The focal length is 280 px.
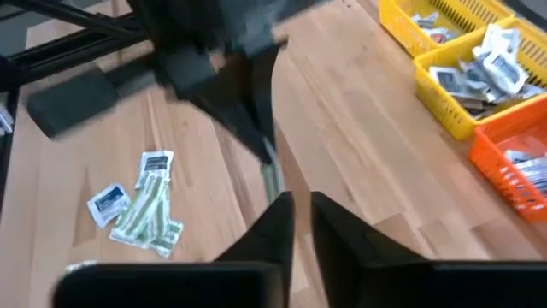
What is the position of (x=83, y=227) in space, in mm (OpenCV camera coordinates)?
(-251, 94, 359)

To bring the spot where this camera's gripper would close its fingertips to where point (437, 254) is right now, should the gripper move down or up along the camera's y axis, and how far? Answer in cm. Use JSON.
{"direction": "down", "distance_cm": 8.6}

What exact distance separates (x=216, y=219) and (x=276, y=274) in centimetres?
30.8

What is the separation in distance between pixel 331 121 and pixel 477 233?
0.210m

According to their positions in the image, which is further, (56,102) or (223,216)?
(223,216)

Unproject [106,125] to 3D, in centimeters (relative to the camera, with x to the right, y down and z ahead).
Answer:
(-26.8, -4.6, 43.6)

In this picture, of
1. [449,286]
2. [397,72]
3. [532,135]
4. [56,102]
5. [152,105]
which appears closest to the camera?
[449,286]

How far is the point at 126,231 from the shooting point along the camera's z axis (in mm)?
344

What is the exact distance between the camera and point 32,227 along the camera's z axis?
369mm

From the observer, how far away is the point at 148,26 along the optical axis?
14.2cm

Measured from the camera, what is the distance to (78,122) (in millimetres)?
123

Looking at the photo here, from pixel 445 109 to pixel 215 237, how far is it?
12.28 inches

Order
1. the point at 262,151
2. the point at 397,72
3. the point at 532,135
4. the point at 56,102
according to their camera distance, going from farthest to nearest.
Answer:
1. the point at 397,72
2. the point at 532,135
3. the point at 262,151
4. the point at 56,102

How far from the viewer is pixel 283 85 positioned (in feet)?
1.399

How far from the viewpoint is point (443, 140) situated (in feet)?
1.137

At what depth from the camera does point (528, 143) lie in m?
0.324

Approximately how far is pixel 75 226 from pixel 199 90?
330 millimetres

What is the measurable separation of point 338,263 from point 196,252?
11.33 inches

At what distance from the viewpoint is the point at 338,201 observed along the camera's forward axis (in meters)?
0.329

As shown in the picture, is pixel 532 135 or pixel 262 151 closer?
pixel 262 151

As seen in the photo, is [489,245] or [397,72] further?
[397,72]

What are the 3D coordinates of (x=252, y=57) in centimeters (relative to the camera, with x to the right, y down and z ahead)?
(-1.3, -5.4, 15.6)

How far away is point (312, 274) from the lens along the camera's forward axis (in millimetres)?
296

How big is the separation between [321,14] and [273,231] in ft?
1.661

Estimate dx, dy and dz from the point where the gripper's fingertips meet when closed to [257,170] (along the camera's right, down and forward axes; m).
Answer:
(-0.035, 0.002, 0.254)

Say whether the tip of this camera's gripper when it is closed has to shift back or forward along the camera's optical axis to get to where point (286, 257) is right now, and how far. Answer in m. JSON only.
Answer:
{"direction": "back", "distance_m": 0.045}

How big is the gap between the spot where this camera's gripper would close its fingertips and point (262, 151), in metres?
0.085
